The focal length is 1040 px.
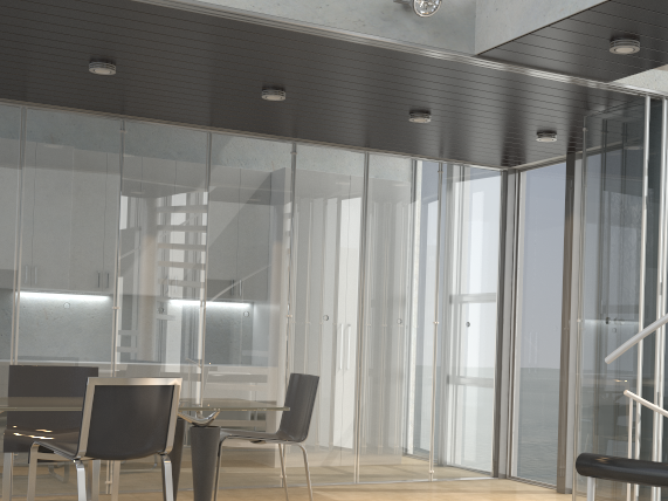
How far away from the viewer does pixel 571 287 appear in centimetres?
811

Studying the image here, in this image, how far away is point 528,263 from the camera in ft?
29.0

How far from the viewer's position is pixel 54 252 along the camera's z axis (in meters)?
7.33

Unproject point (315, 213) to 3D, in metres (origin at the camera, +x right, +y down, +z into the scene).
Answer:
(-0.14, -0.29, 8.20)

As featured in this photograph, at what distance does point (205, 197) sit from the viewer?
25.8 ft

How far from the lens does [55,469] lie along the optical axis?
23.7 feet

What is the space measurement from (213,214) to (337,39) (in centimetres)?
276

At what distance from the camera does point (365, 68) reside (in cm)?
600

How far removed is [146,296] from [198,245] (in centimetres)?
56

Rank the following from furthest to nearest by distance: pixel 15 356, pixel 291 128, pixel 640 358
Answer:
pixel 291 128 > pixel 15 356 > pixel 640 358

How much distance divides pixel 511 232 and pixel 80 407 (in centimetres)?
461

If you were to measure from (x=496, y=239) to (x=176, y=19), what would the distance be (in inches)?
175

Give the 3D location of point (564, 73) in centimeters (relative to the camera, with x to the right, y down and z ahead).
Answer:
(131, -100, 590)

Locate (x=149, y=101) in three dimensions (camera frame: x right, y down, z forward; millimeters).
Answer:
(-1226, -986, 7069)

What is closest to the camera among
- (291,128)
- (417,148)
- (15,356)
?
(15,356)

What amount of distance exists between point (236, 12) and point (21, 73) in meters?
2.01

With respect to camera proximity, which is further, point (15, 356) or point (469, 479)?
point (469, 479)

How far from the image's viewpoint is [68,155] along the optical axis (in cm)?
742

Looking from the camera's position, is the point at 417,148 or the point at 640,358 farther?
the point at 417,148

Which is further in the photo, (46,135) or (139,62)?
(46,135)

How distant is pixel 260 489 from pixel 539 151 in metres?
3.42

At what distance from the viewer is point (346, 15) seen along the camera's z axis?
17.4ft

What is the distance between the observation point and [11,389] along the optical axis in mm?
6585
